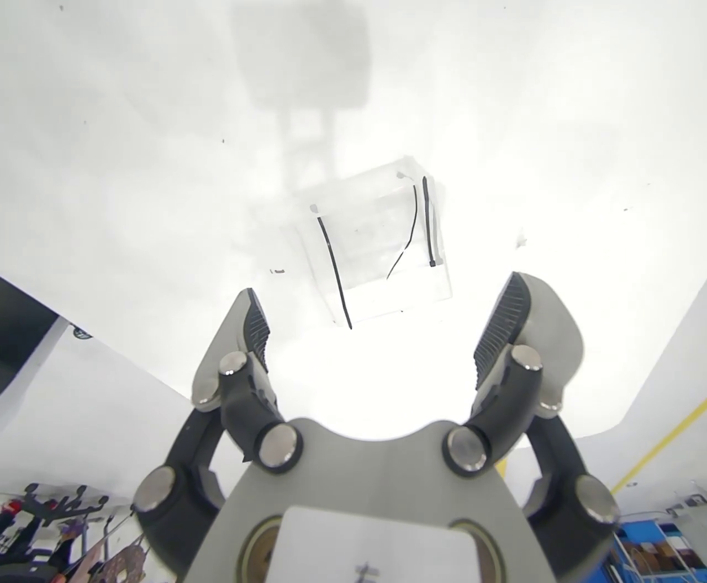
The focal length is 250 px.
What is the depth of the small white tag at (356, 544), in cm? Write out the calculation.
Real size ~ 3.6 cm
Edge pixels: (275, 544), (475, 544)
Apparent size = 475 - 275 = 200 px
Distance = focal length * real size / apparent size = 250 * 3.6 / 200 = 4.5 cm
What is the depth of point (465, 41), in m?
0.132
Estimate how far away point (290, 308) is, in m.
0.235
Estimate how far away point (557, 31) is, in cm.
13.2
